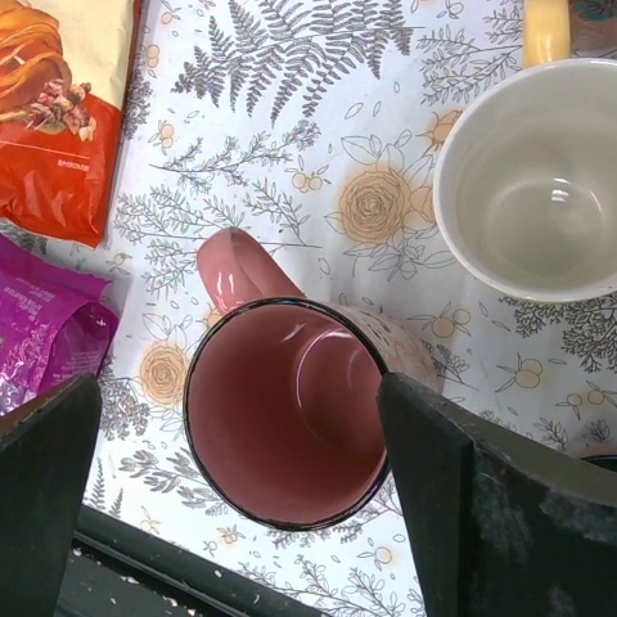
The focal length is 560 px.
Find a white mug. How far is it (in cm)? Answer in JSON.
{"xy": [571, 176], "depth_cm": 26.5}
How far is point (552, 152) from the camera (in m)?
0.259
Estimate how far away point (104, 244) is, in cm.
39.8
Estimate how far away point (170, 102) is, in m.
0.377
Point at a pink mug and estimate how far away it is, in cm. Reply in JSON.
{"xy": [295, 356], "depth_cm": 30.3}
